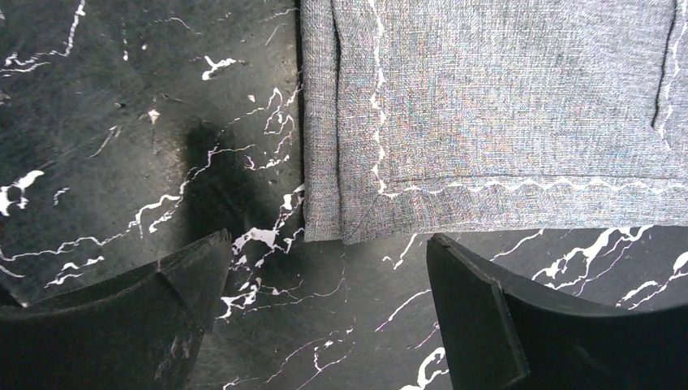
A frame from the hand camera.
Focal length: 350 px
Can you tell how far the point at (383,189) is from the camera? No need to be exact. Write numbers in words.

Eighteen centimetres

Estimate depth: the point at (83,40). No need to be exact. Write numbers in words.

Fourteen centimetres

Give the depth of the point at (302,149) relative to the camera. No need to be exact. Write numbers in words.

Seventeen centimetres

